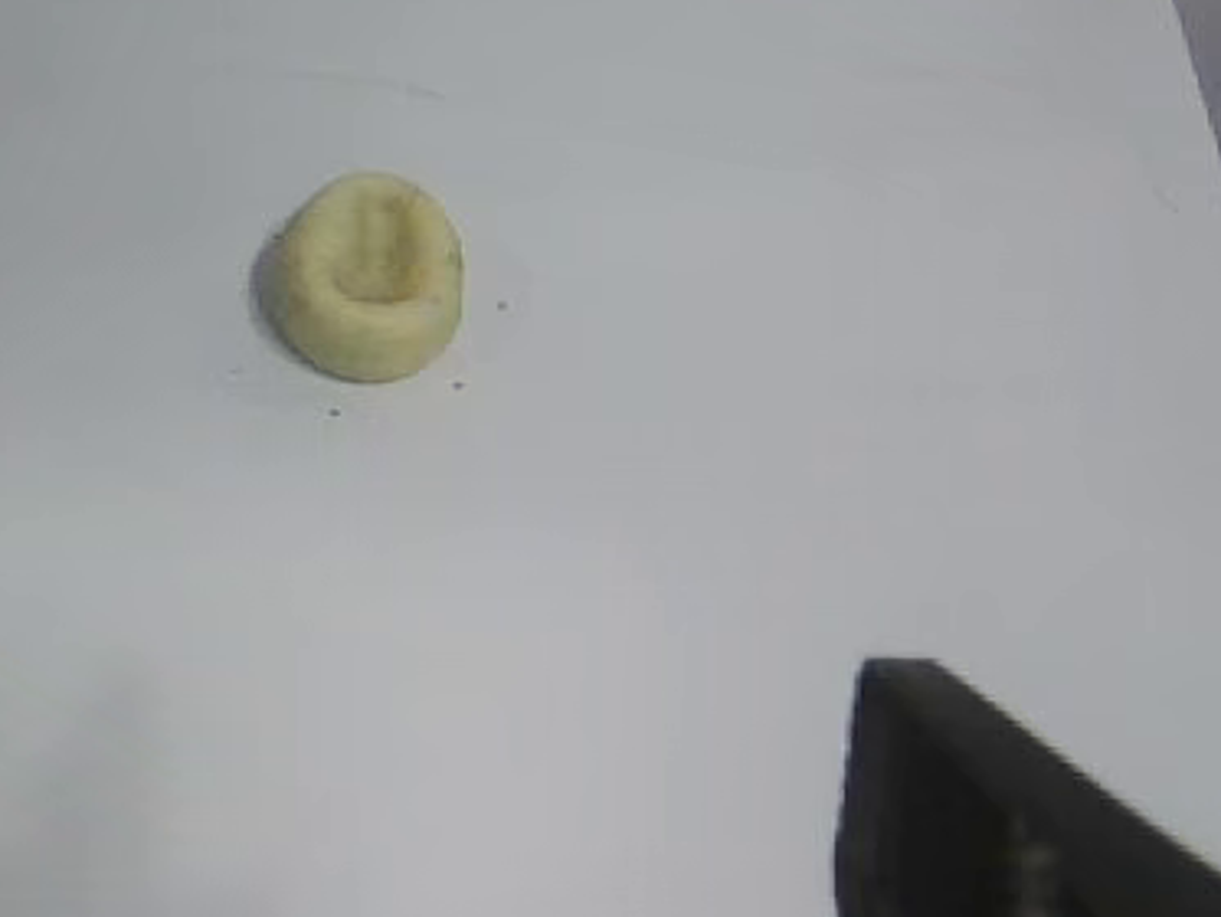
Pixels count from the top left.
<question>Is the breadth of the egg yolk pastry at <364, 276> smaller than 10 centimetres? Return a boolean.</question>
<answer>true</answer>
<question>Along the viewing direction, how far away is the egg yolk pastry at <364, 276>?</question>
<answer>476 millimetres</answer>
